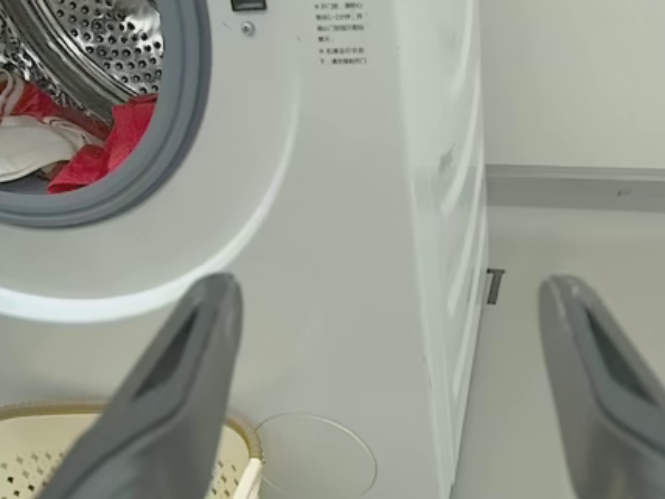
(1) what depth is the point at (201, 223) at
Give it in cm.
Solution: 55.1 centimetres.
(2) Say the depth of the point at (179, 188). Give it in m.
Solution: 0.543 metres.
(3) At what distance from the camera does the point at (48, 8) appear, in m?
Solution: 0.732 metres.
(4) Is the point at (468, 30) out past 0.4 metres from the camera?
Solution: Yes.
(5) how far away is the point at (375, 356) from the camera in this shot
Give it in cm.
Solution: 55.7 centimetres.
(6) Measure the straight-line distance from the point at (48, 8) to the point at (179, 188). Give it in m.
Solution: 0.306 metres.
